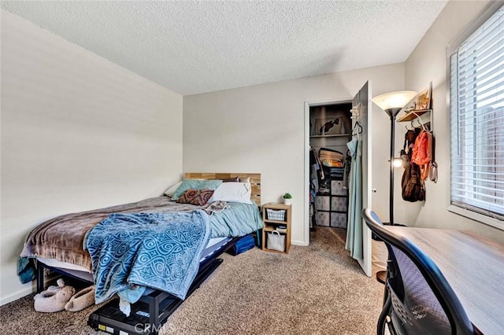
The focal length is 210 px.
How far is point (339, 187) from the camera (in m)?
3.957
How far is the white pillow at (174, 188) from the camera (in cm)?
345.1
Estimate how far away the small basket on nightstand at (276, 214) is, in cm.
292.6
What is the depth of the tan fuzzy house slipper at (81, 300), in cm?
169.1
